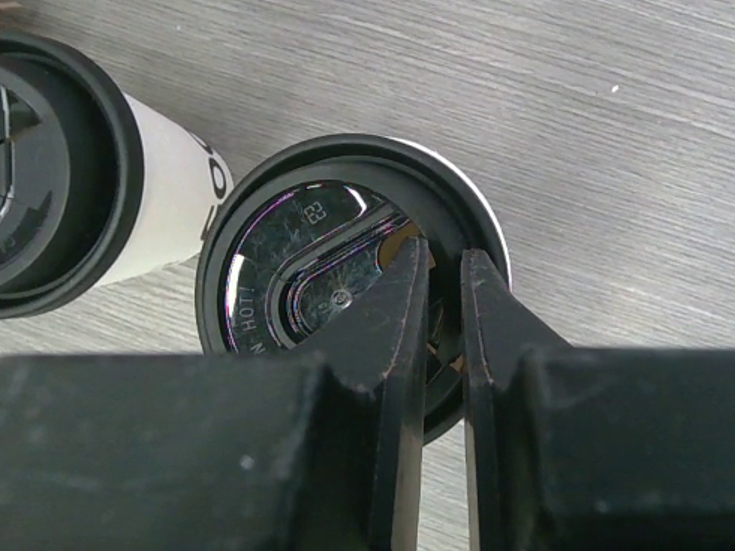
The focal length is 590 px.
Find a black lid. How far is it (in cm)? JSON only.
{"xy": [42, 163], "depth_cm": 16.5}
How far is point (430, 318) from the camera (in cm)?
14.2
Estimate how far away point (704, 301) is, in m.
0.275
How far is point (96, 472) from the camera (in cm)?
3.0
